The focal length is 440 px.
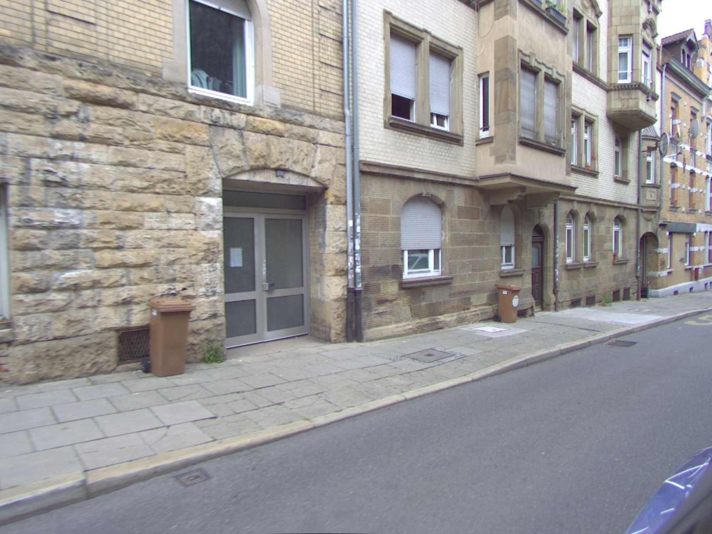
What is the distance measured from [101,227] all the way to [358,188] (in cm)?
433

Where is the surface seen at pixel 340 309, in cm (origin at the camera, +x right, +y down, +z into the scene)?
(-29, 74, 796)

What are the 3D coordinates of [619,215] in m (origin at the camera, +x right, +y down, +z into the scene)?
(10.46, -1.99, 18.43)

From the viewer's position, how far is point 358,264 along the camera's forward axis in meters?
8.02

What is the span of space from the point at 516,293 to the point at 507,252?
1617 millimetres

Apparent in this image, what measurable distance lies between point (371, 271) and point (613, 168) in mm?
13361

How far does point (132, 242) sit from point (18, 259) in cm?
123

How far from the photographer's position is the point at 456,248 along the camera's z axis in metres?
10.3

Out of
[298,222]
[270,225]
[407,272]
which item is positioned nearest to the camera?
[270,225]

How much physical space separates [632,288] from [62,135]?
20592mm

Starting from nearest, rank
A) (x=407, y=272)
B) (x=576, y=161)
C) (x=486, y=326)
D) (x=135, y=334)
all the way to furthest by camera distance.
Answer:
(x=135, y=334), (x=407, y=272), (x=486, y=326), (x=576, y=161)

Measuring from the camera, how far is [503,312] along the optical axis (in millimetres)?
11299

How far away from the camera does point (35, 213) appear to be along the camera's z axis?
185 inches

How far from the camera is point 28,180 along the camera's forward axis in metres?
4.64

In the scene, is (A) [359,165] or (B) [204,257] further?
(A) [359,165]

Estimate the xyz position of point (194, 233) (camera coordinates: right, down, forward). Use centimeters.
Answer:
(-226, -45, 603)

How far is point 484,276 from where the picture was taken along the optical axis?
11138mm

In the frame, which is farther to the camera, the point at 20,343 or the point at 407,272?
the point at 407,272

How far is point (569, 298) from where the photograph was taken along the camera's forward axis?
1460cm

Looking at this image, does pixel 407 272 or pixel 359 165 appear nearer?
pixel 359 165

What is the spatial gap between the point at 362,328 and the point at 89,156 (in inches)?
199

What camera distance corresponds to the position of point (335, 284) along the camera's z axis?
26.0 feet

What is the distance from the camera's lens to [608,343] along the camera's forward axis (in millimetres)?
9559
